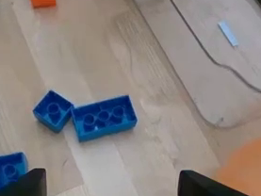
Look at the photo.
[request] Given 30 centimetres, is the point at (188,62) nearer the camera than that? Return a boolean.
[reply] false
